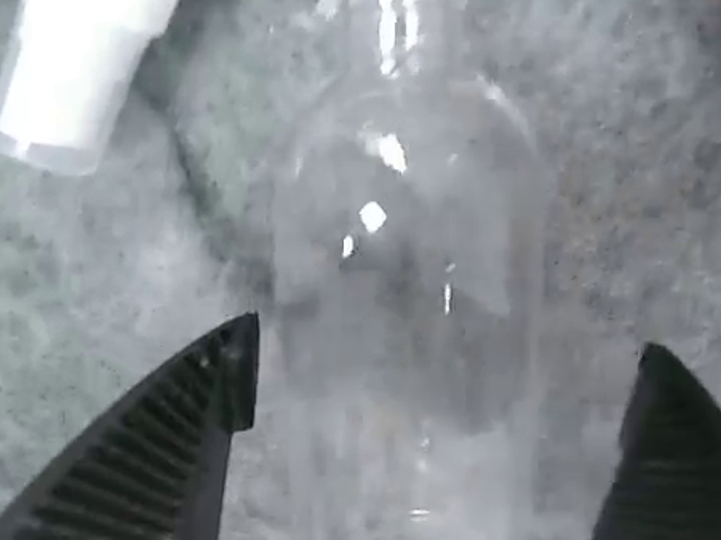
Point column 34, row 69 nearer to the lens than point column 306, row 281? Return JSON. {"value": true}
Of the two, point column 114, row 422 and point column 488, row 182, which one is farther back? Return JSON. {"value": "point column 488, row 182"}
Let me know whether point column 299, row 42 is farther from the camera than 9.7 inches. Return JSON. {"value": false}
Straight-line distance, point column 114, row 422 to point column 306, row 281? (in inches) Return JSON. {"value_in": 1.8}
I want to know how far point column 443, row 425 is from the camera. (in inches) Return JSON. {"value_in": 5.5}
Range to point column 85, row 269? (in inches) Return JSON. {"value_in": 5.3}
